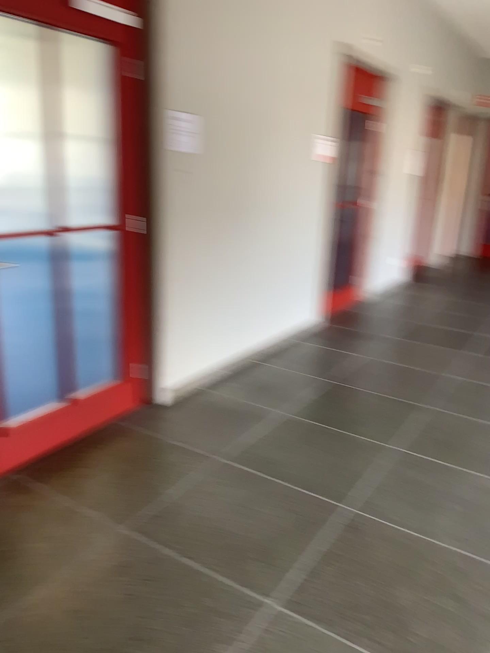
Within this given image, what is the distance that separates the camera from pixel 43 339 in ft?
8.66

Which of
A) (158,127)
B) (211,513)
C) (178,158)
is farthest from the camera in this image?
(178,158)

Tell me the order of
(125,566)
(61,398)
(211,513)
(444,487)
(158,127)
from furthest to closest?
(158,127) > (61,398) > (444,487) > (211,513) > (125,566)

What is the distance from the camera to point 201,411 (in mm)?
3312

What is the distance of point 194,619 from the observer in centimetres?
178

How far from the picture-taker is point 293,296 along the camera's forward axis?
4.95m

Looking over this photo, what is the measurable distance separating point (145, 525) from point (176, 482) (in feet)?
1.11

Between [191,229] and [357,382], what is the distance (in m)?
1.58

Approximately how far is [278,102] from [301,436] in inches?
98.2

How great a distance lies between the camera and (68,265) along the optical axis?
2.66m

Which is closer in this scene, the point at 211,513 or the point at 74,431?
the point at 211,513

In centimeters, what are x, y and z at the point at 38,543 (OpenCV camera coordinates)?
(-80, 84, 210)

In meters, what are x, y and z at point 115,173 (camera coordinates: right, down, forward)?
(-0.69, -0.79, 2.86)

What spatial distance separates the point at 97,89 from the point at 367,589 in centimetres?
249

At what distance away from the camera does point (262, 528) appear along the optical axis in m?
2.25

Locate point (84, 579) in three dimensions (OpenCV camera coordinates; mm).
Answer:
(-574, 903, 1935)

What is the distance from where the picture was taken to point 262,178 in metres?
4.08

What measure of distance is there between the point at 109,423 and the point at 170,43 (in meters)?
2.11

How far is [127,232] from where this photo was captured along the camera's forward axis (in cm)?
299

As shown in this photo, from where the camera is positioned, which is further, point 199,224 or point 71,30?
point 199,224

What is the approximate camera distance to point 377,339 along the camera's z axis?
4.93 meters

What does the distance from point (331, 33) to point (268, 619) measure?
453 centimetres

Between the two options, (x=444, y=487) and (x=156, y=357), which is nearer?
(x=444, y=487)
